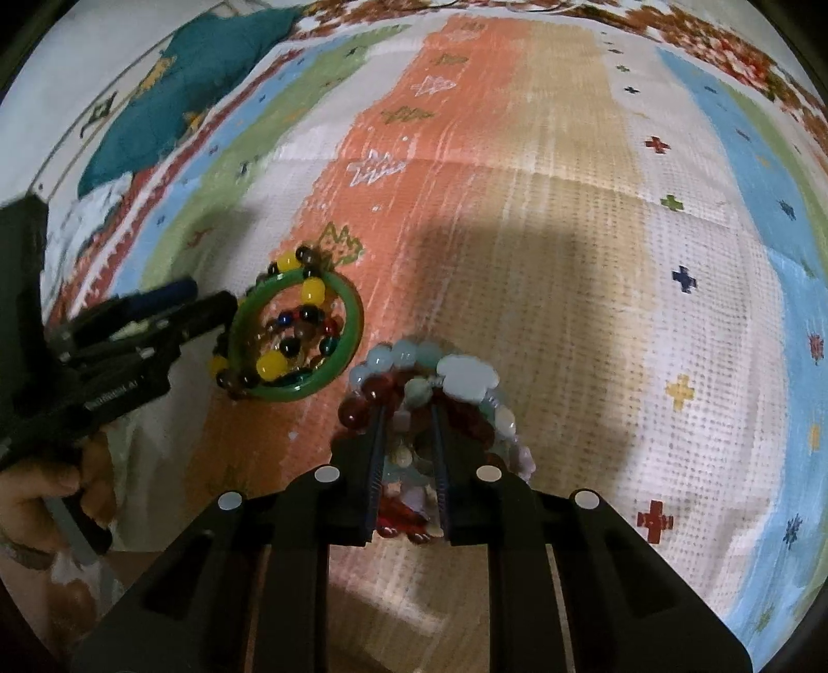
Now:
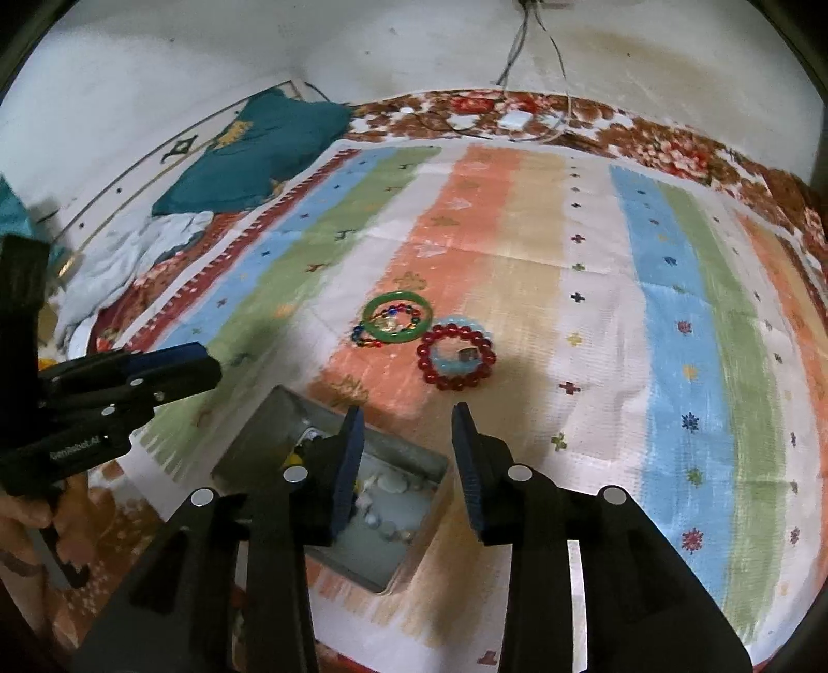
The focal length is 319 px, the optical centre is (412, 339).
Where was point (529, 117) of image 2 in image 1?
out of view
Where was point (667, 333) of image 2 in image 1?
[804, 363]
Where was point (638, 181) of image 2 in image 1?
[700, 75]
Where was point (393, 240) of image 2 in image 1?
[313, 162]
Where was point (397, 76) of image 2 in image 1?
out of view
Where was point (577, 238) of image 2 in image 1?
[656, 144]
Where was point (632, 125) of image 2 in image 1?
[669, 11]
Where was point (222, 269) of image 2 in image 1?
[122, 255]
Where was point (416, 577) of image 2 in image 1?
out of view
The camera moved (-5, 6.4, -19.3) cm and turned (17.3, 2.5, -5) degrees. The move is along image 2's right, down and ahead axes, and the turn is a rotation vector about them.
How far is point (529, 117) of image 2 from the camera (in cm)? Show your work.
Match in image 1: out of view, so can't triangulate
Estimated depth ≈ 70.2 cm
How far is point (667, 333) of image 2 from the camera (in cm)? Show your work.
Match in image 1: (804, 363)
Lens distortion: too large to triangulate
Estimated depth ≈ 26.6 cm
